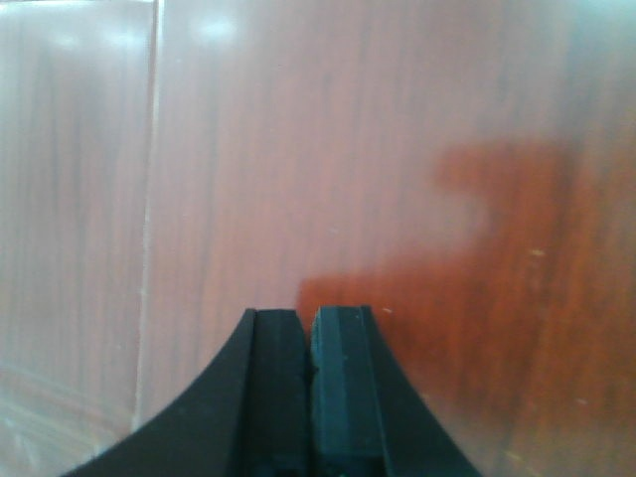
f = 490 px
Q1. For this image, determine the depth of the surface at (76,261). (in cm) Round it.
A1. 17 centimetres or so.

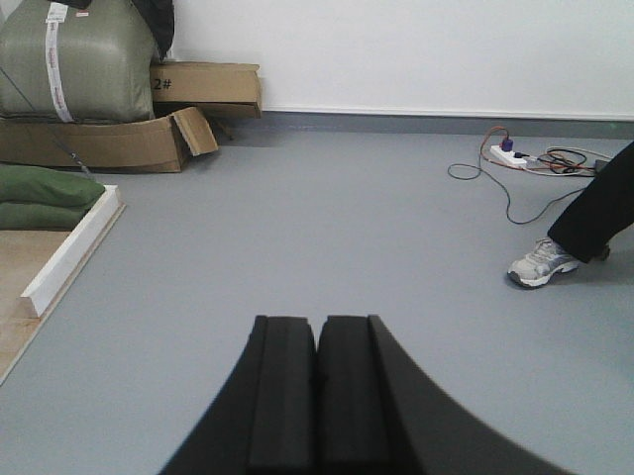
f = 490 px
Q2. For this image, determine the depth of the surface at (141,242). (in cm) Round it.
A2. 176 centimetres or so.

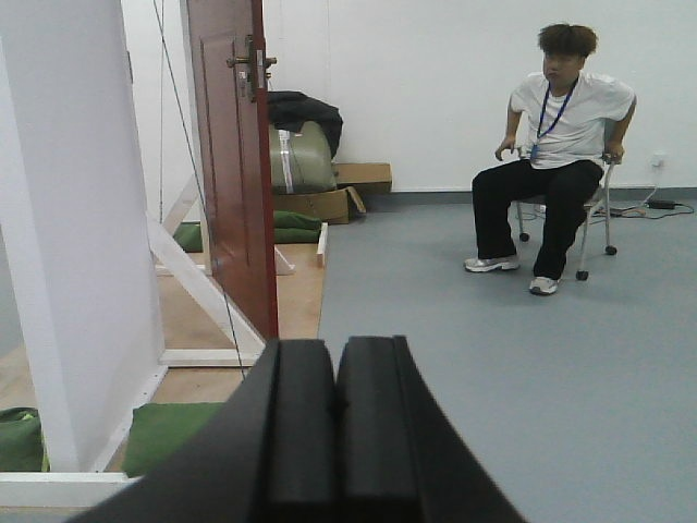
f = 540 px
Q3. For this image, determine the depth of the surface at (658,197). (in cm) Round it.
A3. 430 centimetres or so.

